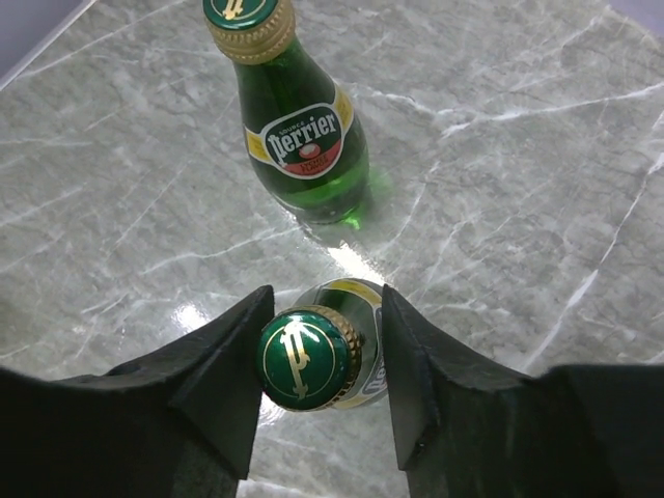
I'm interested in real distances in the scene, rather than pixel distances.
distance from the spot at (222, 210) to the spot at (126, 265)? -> ~9 cm.
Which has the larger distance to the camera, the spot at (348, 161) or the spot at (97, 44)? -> The spot at (97, 44).
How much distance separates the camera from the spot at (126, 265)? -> ~32 cm.
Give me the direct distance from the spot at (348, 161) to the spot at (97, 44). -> ~30 cm.
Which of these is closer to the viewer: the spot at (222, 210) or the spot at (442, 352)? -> The spot at (442, 352).
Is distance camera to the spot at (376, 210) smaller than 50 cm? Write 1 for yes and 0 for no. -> 1
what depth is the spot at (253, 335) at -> ~12 cm.
